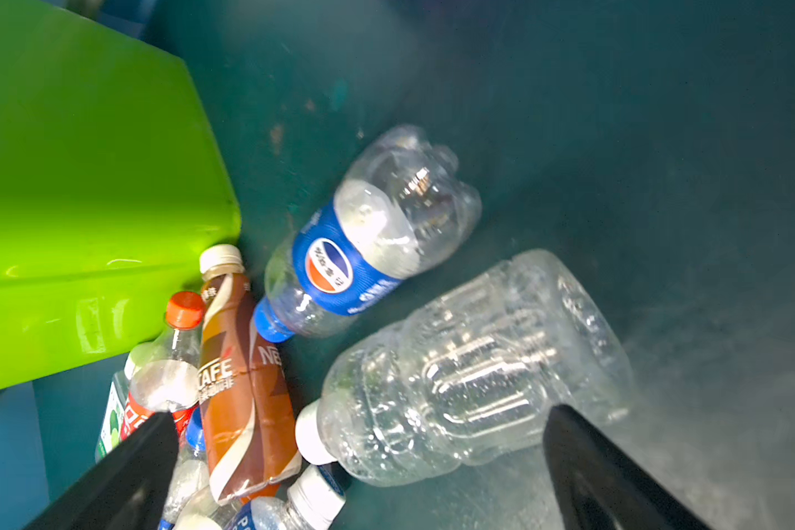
Does the blue-labelled bottle at pixel x=400, y=217 lie closer than 10 cm to the tips of the claw?
Answer: Yes.
